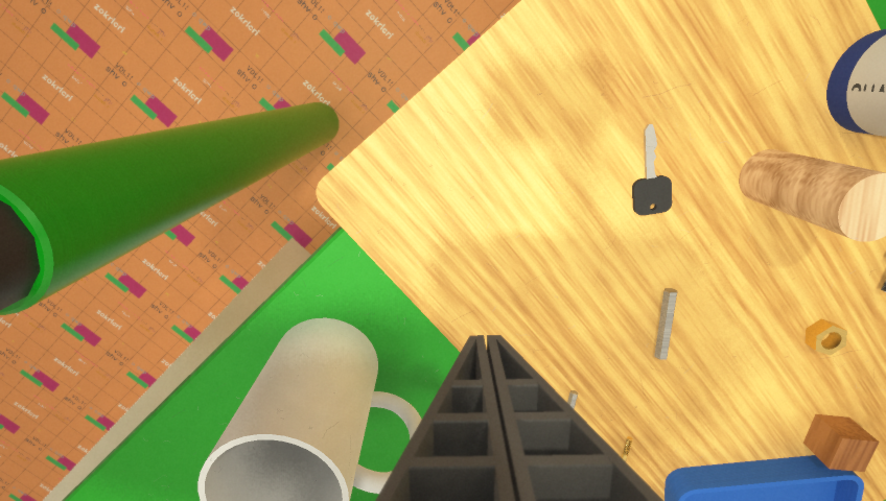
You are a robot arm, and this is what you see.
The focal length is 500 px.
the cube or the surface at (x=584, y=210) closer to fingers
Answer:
The nearer one: the surface at (x=584, y=210).
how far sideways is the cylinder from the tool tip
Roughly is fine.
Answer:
16 cm right to line up with the cylinder.
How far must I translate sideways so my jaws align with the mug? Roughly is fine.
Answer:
That's 8 cm left.
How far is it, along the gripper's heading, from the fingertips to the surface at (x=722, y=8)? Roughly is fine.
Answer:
17 cm from the fingertips.
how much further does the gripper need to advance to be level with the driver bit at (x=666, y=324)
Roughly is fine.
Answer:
Estimated 17 cm.
